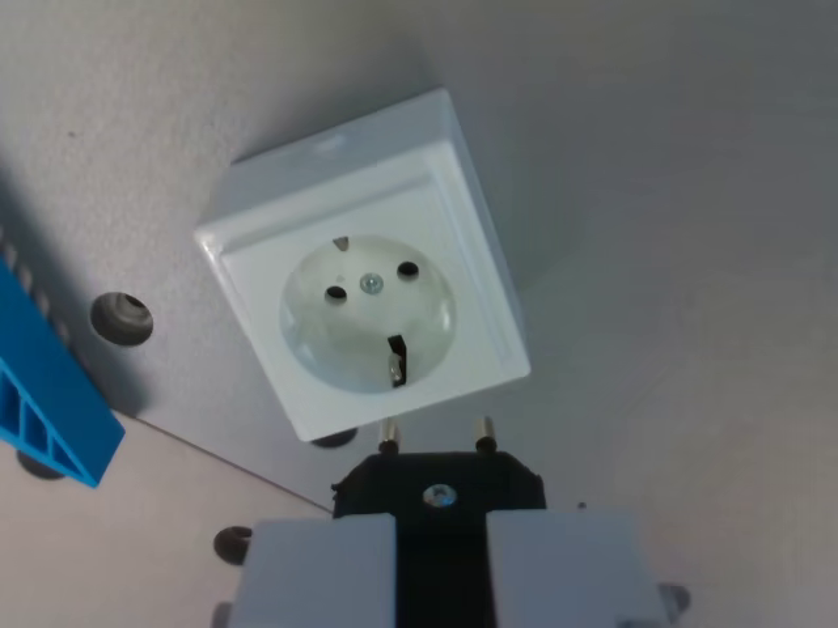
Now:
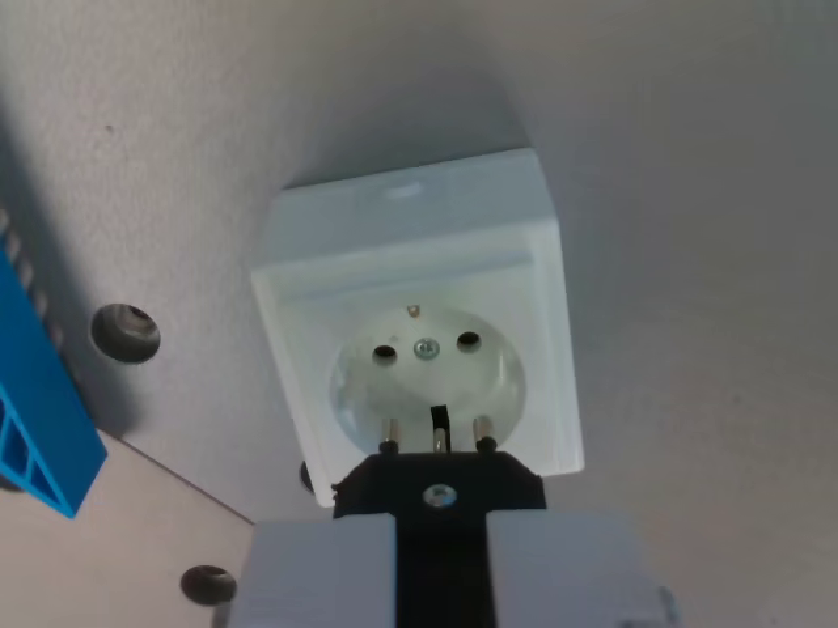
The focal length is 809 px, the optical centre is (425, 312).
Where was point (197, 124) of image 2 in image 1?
[145, 118]
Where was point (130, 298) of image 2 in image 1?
[119, 286]
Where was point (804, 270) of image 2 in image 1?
[727, 162]
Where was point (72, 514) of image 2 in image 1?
[95, 485]
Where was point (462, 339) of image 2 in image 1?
[402, 270]
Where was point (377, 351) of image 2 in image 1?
[329, 292]
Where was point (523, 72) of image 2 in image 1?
[423, 19]
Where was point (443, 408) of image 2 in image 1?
[399, 338]
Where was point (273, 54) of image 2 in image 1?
[198, 42]
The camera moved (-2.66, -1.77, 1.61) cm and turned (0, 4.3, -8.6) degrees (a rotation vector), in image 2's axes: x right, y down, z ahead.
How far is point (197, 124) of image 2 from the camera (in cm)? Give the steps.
Match in image 1: (145, 118)
Lens distortion: small
With the camera's turn undone = (145, 118) rotated by (0, -4.3, 8.6) degrees = (109, 67)
Parallax in x = 109 - 197 = -88 px
Pixels from centre = 109 - 425 = -316 px
Depth = (focal length * move right - pixels from centre * move ahead) / parallax = (809 * (-2.66) - (-316) * 1.61) / (-88) = (-2151.94 - (-508.76)) / (-88) = -1643.18 / (-88) = 18.7 cm
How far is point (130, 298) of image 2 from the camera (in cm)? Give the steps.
Match in image 1: (119, 286)
Lens distortion: small
With the camera's turn undone = (119, 286) rotated by (0, -4.3, 8.6) degrees = (55, 234)
Parallax in x = 55 - 130 = -75 px
Pixels from centre = 55 - 425 = -370 px
Depth = (focal length * move right - pixels from centre * move ahead) / parallax = (809 * (-2.66) - (-370) * 1.61) / (-75) = (-2151.94 - (-595.7)) / (-75) = -1556.24 / (-75) = 20.7 cm
